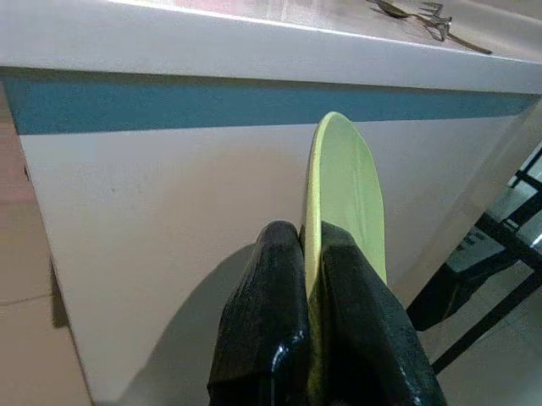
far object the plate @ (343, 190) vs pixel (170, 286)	pixel (170, 286)
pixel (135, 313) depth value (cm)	36.6
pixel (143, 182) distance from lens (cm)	25.6
